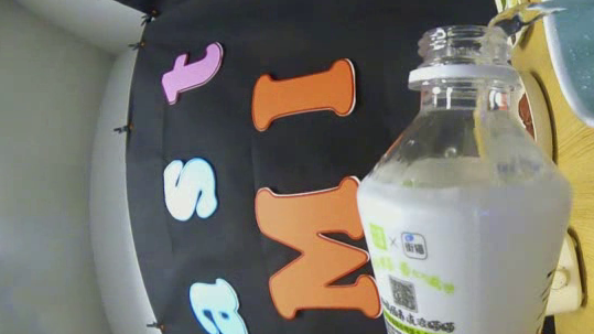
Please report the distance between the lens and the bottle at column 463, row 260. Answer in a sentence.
The bottle at column 463, row 260 lies at roughly 7.1 centimeters from the camera.
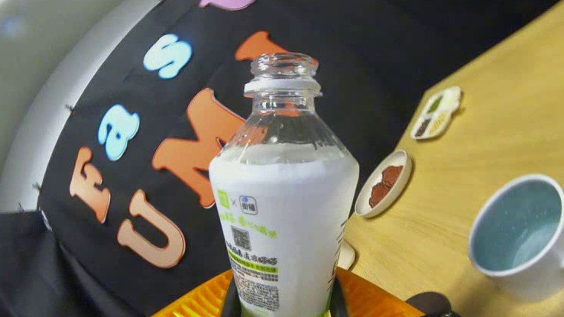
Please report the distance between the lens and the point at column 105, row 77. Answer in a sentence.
The point at column 105, row 77 lies at roughly 88.9 centimeters from the camera.
